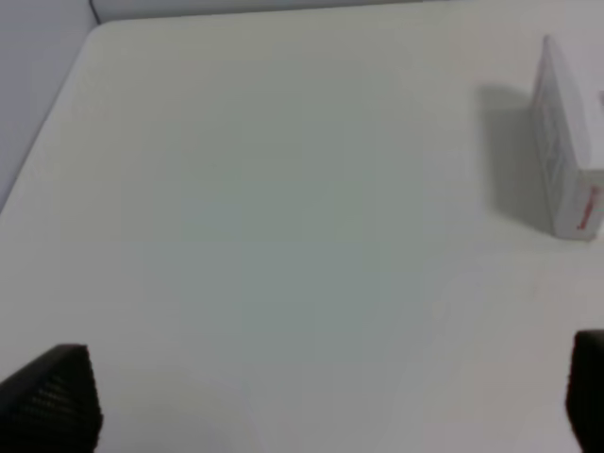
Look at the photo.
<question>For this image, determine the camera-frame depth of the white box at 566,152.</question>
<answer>It's 15.3 inches away.</answer>
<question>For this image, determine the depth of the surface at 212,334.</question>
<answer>It's 15.3 inches away.</answer>
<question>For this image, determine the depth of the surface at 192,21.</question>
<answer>It's 26.0 inches away.</answer>
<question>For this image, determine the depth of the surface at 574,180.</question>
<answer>It's 14.6 inches away.</answer>
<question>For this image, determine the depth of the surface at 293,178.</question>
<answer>It's 18.8 inches away.</answer>
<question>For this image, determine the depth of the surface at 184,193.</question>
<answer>It's 18.9 inches away.</answer>
